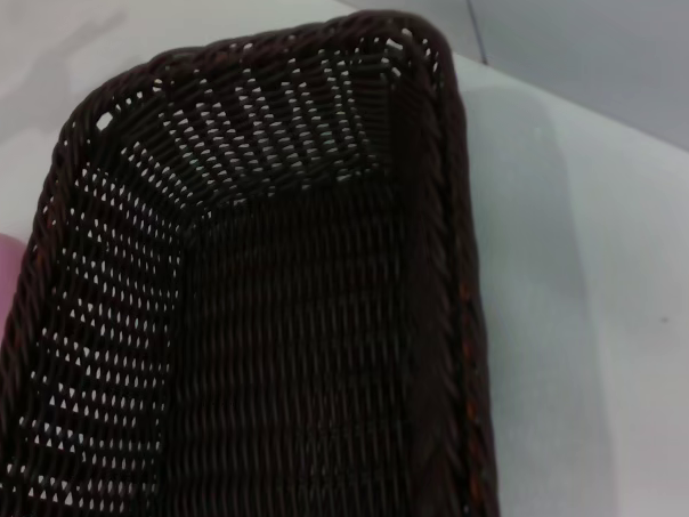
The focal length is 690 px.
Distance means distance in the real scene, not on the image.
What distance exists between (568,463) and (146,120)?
26.8 centimetres

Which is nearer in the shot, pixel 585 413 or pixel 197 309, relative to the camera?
pixel 585 413

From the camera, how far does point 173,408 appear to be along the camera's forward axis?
37.8 centimetres

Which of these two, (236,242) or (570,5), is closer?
(570,5)

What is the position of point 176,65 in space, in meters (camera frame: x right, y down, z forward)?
(-0.084, -0.097, 0.350)

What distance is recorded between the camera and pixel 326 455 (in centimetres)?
33.8

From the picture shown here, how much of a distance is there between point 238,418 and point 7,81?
0.371 metres

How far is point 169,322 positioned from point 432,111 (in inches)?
8.03

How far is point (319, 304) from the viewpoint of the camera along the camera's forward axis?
0.375m

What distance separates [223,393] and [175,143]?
0.139 m

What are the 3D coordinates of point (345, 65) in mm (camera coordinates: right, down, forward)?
(0, -93, 333)

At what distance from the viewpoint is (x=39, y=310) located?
321 millimetres

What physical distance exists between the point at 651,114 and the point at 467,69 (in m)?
0.113

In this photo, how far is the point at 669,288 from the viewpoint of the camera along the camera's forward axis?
320mm

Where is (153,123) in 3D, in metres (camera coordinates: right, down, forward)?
(-0.102, -0.072, 0.372)

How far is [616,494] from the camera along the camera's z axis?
0.292 m

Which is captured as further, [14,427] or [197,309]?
[197,309]

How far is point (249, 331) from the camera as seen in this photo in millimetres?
382

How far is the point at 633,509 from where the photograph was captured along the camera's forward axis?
0.287m

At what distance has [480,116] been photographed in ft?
1.297

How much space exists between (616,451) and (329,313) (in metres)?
0.154
